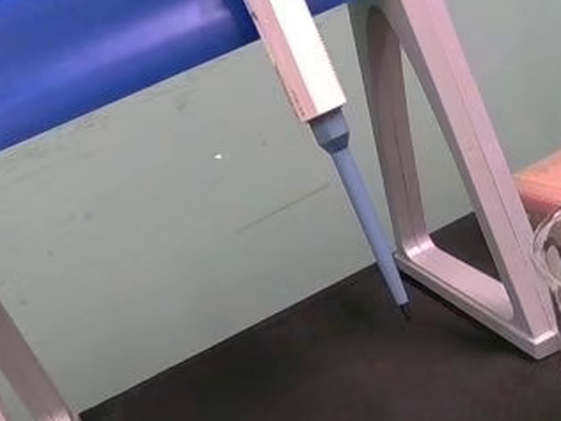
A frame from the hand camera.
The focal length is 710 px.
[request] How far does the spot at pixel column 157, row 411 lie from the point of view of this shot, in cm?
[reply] 46.5 cm.
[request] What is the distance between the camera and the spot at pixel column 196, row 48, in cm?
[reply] 36.3 cm.
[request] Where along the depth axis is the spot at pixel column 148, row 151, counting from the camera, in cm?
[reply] 79.2 cm.
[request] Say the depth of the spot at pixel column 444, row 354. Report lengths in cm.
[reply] 42.5 cm.
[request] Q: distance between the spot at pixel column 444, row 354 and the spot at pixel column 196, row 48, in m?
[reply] 0.228 m.
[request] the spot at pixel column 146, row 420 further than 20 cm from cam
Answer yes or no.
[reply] Yes.
